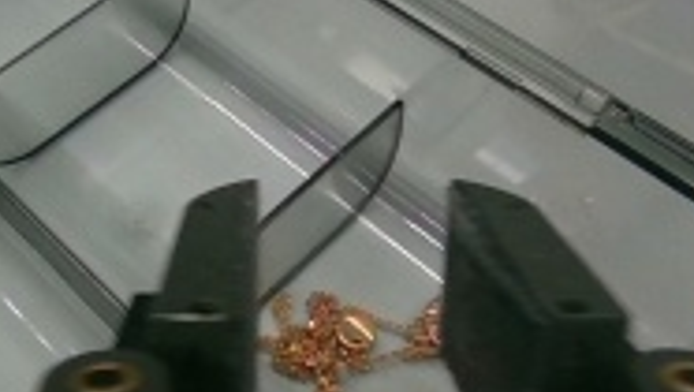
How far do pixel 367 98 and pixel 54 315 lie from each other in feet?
0.235

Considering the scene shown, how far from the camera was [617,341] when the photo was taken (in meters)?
0.070

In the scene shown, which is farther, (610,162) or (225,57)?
(225,57)

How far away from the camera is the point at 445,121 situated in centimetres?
15.5

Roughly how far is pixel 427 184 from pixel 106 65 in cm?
6.9

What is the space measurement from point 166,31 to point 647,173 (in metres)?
0.103

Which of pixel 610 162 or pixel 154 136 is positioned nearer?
pixel 610 162

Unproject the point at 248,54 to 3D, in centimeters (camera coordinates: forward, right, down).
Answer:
(17.1, -2.1, -3.0)

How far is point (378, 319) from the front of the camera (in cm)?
14.5

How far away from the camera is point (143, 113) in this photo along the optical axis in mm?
168

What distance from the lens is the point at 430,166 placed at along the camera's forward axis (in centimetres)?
15.7

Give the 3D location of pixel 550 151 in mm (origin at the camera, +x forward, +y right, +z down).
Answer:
(156, 38, -8)

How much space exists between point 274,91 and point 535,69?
0.064m

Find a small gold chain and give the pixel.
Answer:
[345,352]

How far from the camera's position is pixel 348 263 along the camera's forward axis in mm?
150

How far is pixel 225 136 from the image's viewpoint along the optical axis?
165 millimetres

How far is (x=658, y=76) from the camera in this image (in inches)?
6.95

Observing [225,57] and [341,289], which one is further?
[225,57]
